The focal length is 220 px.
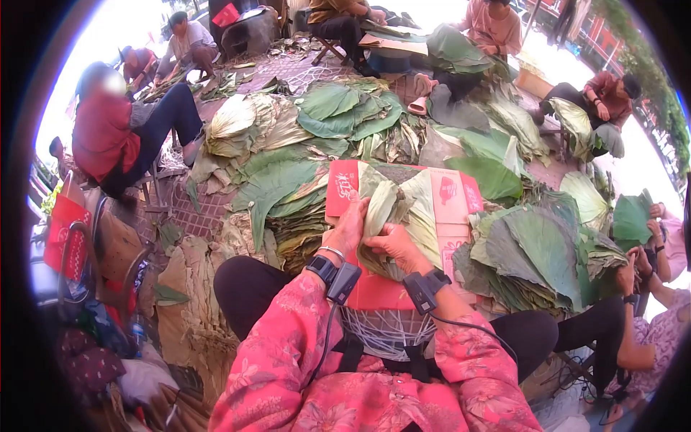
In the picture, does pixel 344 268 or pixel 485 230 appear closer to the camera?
pixel 344 268

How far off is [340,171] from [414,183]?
7.89 inches

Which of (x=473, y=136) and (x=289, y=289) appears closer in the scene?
(x=289, y=289)

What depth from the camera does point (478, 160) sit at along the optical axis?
0.71 meters

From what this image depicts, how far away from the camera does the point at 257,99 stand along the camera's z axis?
882mm

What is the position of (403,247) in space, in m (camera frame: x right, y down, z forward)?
(0.068, 0.045, 0.398)

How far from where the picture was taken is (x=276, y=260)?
617 mm

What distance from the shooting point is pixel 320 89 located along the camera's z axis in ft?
3.46

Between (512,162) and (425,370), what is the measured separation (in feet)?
2.57

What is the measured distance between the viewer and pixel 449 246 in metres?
0.54

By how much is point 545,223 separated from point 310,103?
3.839 ft

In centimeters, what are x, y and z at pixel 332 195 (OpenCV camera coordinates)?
(-8.7, -7.1, 56.4)

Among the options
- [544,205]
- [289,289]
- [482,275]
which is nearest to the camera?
[289,289]

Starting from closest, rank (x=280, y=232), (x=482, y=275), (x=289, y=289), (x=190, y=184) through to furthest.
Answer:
(x=289, y=289), (x=482, y=275), (x=280, y=232), (x=190, y=184)

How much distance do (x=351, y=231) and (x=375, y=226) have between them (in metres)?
0.06

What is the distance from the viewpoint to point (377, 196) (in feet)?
1.56

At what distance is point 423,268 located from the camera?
376 mm

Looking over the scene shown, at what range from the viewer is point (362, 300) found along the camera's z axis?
0.48 m

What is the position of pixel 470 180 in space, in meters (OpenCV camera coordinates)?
(0.340, -0.137, 0.651)

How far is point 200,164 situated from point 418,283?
45.21 inches

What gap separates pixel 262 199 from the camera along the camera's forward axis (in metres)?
0.73

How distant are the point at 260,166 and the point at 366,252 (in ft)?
2.12

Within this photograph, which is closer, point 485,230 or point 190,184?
point 485,230
